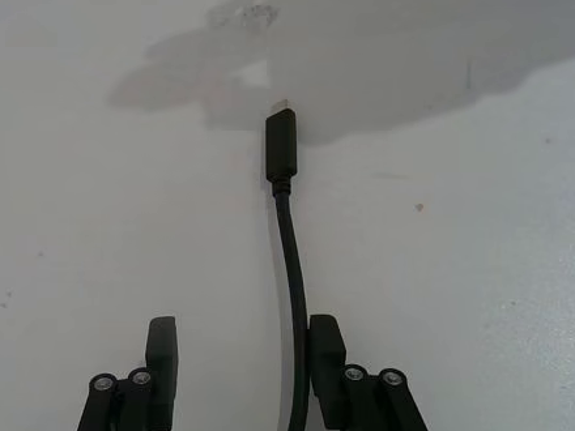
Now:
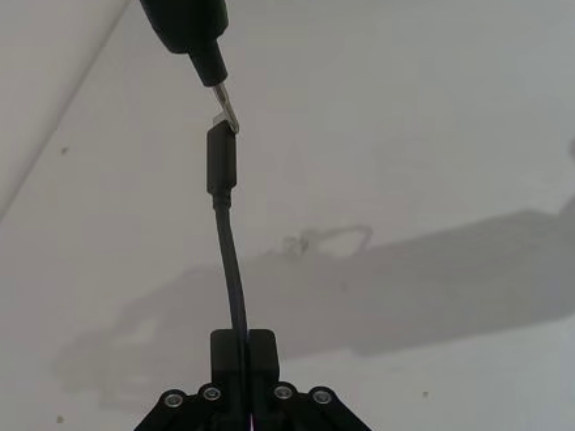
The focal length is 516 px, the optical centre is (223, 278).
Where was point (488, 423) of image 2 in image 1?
[498, 249]
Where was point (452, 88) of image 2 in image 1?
out of view
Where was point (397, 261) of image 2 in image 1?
[398, 43]
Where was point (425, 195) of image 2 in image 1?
out of view
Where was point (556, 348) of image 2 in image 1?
out of view
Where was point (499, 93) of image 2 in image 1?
out of view
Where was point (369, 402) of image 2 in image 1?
[344, 215]
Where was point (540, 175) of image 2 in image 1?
out of view
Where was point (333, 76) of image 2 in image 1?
out of view
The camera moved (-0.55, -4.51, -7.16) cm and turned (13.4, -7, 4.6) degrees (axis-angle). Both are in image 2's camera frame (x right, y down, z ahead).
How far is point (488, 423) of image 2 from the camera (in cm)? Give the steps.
Same point in image 1: (498, 249)
Lens distortion: small
Corrected for the turn = (498, 249) rotated by (-13.4, 7, -4.6) degrees = (590, 346)
Disparity in x = 590 - 488 = 102 px
Pixels from centre = 590 - 223 = 367 px
Depth = (focal length · move right - pixels from centre · move ahead) / disparity = (516 · (-0.55) - 367 · (-7.16)) / 102 = (-283.8 - (-2627.72)) / 102 = 2343.92 / 102 = 23.0 cm
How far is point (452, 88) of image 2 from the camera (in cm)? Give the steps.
Same point in image 1: out of view, so can't triangulate
Estimated depth ≈ 35.7 cm
